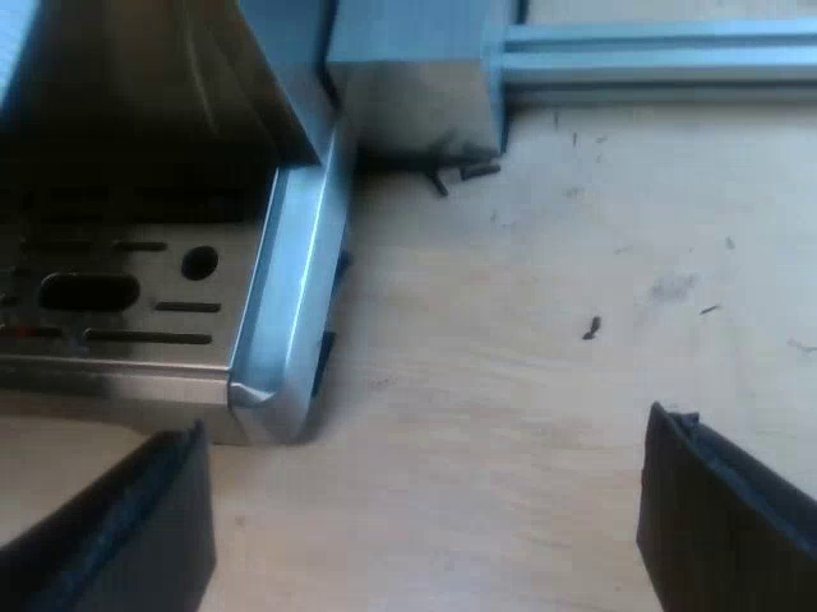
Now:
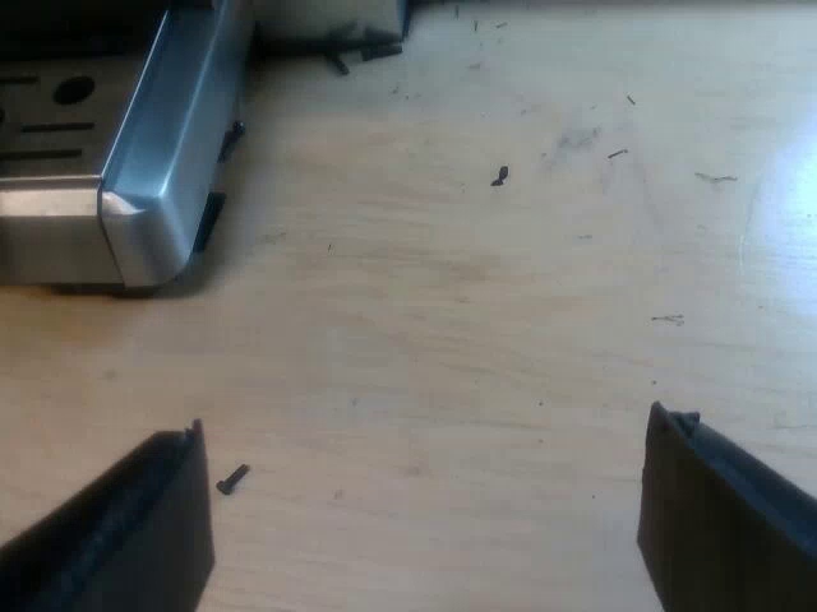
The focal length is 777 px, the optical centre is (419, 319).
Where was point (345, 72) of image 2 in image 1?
[444, 193]
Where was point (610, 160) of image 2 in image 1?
[703, 316]
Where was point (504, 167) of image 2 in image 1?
[597, 318]
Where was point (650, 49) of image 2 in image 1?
[755, 179]
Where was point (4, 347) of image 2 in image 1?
hidden
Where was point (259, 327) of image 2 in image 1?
[366, 479]
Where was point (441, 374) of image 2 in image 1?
[529, 547]
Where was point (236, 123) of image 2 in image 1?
[343, 255]
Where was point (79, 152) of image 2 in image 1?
[208, 338]
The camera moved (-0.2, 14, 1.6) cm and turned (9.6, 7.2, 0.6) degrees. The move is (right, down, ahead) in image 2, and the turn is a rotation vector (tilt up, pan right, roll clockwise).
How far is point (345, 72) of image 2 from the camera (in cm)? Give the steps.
In image 1: (444, 193)
Lens distortion: small
With the camera's turn undone = (444, 193) rotated by (-9.6, -7.2, -0.6) degrees = (346, 324)
Parallax in y = 324 - 72 = 252 px
Pixels from centre = 324 - 319 = 5 px
Depth = (focal length * move down - pixels from centre * move ahead) / parallax = (777 * 14 - 5 * 1.6) / 252 = (10878 - 8) / 252 = 10870 / 252 = 43.1 cm
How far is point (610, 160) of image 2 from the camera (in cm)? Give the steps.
In image 1: (703, 316)
Lens distortion: small
With the camera's turn undone = (703, 316) rotated by (-9.6, -7.2, -0.6) degrees = (600, 443)
Parallax in y = 443 - 160 = 283 px
Pixels from centre = 443 - 319 = 124 px
Depth = (focal length * move down - pixels from centre * move ahead) / parallax = (777 * 14 - 124 * 1.6) / 283 = (10878 - 198.4) / 283 = 10679.6 / 283 = 37.7 cm
